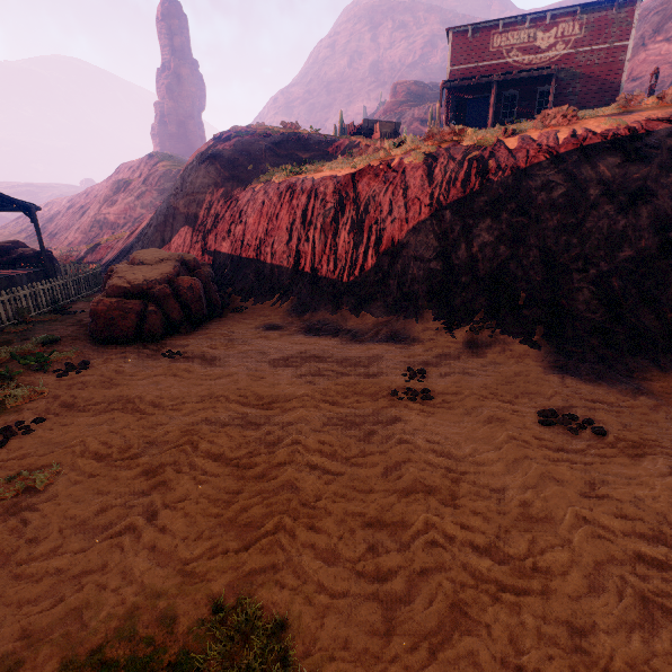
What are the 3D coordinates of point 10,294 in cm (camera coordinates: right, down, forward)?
(-952, -119, 1067)

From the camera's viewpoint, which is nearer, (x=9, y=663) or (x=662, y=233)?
(x=9, y=663)

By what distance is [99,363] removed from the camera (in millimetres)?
7575

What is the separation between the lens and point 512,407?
216 inches

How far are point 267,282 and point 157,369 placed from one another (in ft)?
20.7

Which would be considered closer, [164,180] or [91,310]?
[91,310]

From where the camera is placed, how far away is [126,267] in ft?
32.3

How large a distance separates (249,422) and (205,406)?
36.7 inches

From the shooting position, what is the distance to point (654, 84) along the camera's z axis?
20.2 meters

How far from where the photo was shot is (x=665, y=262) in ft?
25.7

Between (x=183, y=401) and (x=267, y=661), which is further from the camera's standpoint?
(x=183, y=401)

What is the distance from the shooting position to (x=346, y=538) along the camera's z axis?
3.20m

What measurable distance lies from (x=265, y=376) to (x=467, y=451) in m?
3.88

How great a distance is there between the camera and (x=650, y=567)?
2773mm

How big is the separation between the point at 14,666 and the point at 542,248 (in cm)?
1084

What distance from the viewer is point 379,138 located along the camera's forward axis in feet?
70.8

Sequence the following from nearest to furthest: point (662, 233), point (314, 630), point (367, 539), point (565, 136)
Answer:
point (314, 630) < point (367, 539) < point (662, 233) < point (565, 136)

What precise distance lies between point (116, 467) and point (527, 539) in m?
4.43

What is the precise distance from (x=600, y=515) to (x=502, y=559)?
1.10 metres

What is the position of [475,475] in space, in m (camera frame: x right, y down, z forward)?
(1.56, 1.56, 3.98)

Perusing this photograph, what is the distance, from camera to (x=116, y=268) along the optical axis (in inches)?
386

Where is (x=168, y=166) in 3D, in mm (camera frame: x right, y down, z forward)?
(-22005, -22263, 48215)

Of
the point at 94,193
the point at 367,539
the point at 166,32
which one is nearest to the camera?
the point at 367,539
